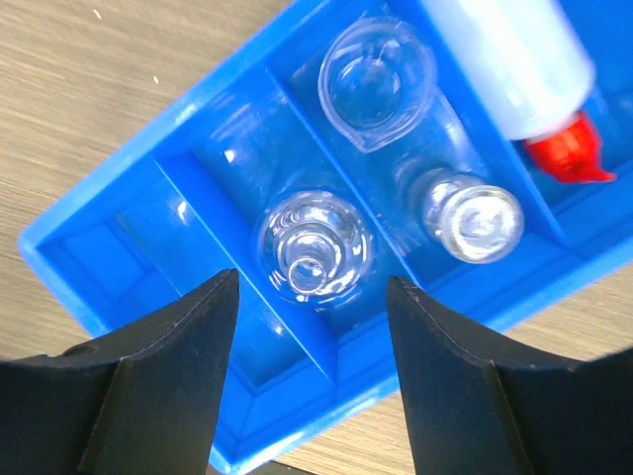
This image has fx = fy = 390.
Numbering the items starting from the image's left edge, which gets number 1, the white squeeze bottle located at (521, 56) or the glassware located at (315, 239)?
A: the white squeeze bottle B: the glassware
B
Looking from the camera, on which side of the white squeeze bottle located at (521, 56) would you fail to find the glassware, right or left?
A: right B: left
A
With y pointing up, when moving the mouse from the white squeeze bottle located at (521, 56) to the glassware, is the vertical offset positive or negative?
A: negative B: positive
A
